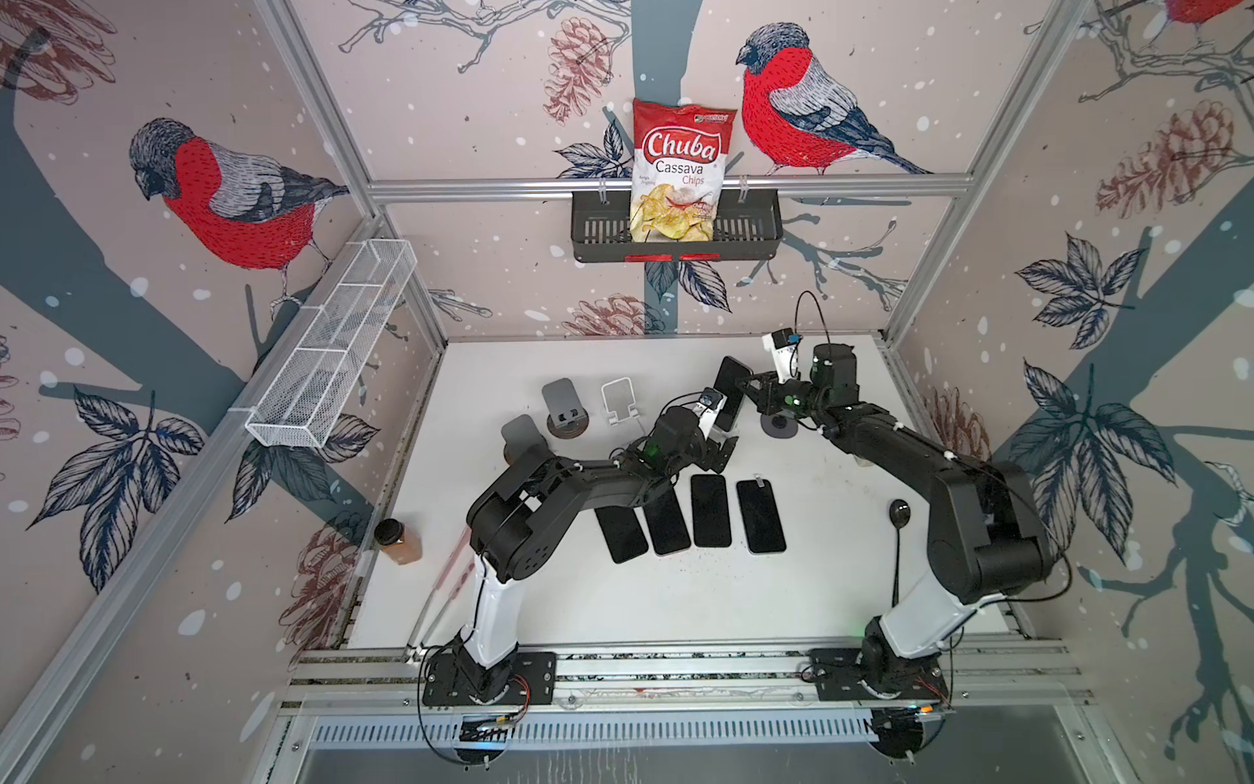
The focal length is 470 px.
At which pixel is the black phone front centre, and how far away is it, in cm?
(757, 504), 97.6 cm
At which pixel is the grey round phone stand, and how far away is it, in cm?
(782, 429), 105.8 cm
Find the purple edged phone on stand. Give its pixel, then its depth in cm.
(668, 532), 90.2 cm
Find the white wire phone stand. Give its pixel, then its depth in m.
(618, 396), 0.997 m
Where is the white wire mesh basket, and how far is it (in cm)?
(298, 402), 71.5 cm
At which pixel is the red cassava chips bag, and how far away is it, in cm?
(674, 198), 88.0 cm
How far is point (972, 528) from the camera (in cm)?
47.5
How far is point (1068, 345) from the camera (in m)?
0.74
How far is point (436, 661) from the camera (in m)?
0.76
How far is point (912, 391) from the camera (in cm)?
118.2
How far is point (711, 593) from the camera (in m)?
0.84
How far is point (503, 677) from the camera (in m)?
0.66
